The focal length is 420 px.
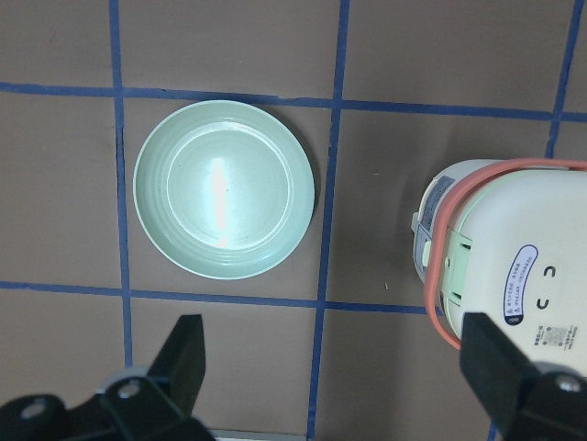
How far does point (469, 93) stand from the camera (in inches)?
18.43

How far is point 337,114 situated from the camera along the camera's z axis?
18.69 inches

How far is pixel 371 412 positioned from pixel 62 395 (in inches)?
15.53

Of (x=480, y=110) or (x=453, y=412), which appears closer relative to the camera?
(x=480, y=110)

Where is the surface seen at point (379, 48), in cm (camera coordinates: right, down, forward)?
(8.9, -18.7, 46.2)

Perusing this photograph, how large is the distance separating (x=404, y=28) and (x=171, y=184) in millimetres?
309

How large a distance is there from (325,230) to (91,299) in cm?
29.8

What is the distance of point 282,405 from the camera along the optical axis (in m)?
0.537

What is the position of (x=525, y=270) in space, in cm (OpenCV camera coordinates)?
(16.8, 3.8, 31.3)

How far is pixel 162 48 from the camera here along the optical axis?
1.530 feet

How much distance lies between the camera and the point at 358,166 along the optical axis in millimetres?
484

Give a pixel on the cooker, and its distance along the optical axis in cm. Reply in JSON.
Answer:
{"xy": [509, 266], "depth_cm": 31.4}

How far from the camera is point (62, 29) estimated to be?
0.465 m

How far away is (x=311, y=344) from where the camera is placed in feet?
1.714

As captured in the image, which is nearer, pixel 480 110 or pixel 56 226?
pixel 480 110

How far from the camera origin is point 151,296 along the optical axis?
1.692ft

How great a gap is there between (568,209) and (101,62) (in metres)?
0.476
